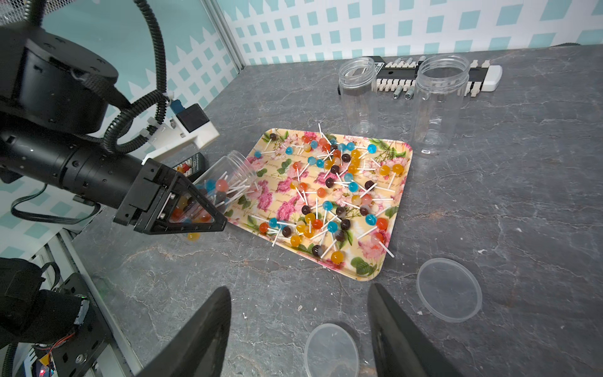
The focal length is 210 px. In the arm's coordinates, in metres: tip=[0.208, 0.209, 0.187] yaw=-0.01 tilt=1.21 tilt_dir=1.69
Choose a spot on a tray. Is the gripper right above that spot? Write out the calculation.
Tray: pixel (366, 266)
Spot straight below the gripper: (352, 349)
Gap right in the image ~ 0.029 m
Gap up in the image ~ 0.075 m
Image right, in the arm's axes = (cos(yaw), sin(yaw)) = (cos(-0.01), sin(-0.01)) = (1.000, -0.010)
Image up, in the arm's axes = (-sin(yaw), cos(yaw)) = (0.010, 1.000)
Move = gap right * image right + gap up * image up = 0.029 * (1.000, -0.010) + 0.075 * (0.010, 1.000) = (0.030, 0.075) m
Target = tip + move = (0.208, 0.209) + (0.030, 0.075) = (0.238, 0.284) m
Length of the move = sqrt(0.030**2 + 0.075**2) = 0.081 m
Lined up (within 0.02 m)? 0.081 >= 0.02, so no
